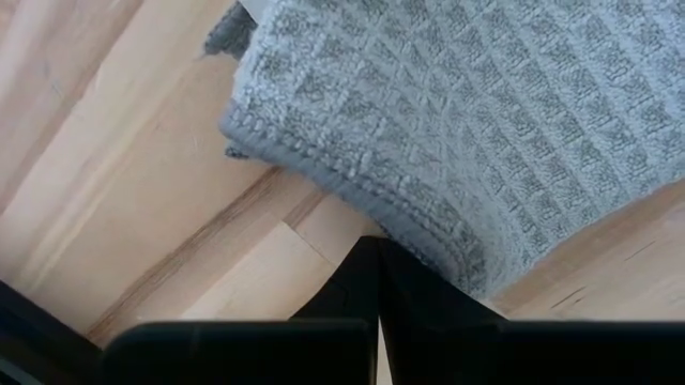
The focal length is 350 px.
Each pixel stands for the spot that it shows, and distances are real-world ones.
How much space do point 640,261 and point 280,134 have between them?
0.365 feet

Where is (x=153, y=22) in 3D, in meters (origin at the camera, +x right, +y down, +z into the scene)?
(-0.050, -0.045, 0.090)

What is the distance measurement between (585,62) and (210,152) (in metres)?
0.10

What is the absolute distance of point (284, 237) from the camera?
110mm

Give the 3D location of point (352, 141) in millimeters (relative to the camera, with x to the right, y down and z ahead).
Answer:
(2, -13, 83)

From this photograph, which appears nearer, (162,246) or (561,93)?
(561,93)

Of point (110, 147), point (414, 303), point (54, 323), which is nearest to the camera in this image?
point (414, 303)

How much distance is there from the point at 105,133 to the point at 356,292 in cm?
8.9

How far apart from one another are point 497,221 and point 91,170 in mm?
122

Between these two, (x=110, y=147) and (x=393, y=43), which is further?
(x=110, y=147)

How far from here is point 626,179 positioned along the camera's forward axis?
8.6cm

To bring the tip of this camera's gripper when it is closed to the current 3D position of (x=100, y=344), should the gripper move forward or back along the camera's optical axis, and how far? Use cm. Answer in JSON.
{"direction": "forward", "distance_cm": 2.6}

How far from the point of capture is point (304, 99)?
0.08m

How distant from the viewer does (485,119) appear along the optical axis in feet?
0.28

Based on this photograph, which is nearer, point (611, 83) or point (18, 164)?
point (611, 83)

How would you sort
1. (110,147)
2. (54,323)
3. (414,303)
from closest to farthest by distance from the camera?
(414,303)
(110,147)
(54,323)

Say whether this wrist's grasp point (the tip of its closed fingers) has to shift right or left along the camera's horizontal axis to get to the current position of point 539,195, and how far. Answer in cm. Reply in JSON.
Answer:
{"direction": "right", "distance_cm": 4.1}

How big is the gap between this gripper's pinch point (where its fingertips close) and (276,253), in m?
0.03

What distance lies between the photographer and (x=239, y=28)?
86 millimetres

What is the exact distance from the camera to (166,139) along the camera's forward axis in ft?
0.33

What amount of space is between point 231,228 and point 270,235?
0.041ft

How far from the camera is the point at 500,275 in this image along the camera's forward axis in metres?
0.10

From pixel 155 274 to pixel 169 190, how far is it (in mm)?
33

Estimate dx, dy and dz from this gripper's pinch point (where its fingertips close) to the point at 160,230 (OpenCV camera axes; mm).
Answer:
(-71, -8, 4)

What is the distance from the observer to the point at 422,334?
60mm

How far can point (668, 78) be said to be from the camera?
0.256 ft

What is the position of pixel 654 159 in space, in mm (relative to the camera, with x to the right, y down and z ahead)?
(76, -9, 84)
